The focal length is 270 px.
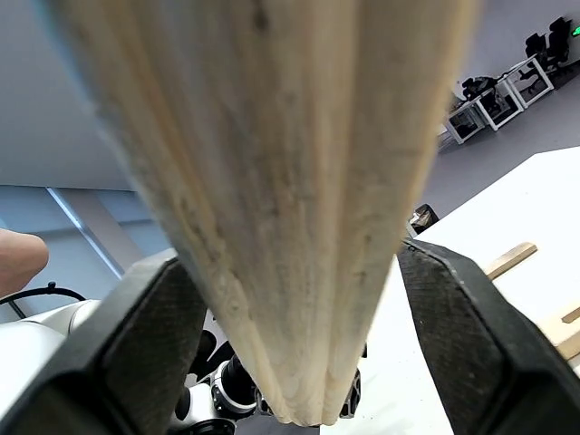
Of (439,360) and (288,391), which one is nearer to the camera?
(439,360)

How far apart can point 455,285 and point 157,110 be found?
68 mm

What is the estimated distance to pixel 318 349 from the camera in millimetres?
82

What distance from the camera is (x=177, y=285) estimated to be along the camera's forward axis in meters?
0.07

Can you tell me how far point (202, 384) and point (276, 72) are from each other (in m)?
0.36

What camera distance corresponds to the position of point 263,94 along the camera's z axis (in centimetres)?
3.7

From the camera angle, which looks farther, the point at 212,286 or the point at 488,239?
the point at 488,239

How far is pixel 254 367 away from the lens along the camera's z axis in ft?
0.31

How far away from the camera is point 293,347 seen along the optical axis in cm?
8.1

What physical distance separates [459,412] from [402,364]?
366 mm

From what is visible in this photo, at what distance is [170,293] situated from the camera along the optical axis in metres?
0.07

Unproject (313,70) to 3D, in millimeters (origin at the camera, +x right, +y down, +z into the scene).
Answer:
(2, -21, 36)

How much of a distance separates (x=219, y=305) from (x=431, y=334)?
5.4 centimetres

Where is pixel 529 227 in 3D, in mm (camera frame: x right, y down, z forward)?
(382, -5, 449)

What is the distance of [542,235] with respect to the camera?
0.41m

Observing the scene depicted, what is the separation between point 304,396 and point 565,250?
0.43 meters

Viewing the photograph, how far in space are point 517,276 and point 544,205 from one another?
0.620 feet

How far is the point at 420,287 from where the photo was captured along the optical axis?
7.7cm

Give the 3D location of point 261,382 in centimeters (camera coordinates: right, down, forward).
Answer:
(-1.3, 5.7, 10.3)

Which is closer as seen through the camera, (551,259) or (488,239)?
(551,259)

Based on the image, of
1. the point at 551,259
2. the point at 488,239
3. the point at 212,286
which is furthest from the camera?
the point at 488,239

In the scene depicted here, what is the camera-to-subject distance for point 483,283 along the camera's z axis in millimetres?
63

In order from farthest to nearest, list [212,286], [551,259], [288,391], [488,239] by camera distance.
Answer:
[488,239]
[551,259]
[288,391]
[212,286]
